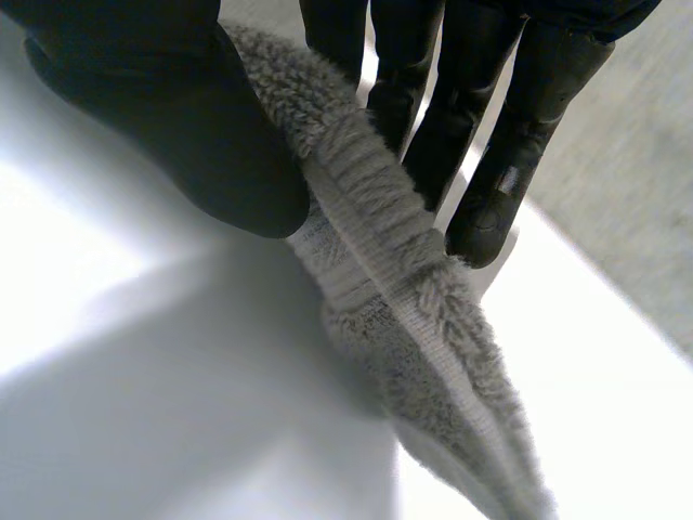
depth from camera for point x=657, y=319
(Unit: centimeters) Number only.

54.2

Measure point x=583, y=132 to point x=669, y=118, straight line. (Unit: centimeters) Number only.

8.7

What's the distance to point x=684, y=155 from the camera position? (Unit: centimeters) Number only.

48.3

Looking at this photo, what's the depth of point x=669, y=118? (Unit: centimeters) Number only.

48.2

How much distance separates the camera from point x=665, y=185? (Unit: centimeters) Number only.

50.0

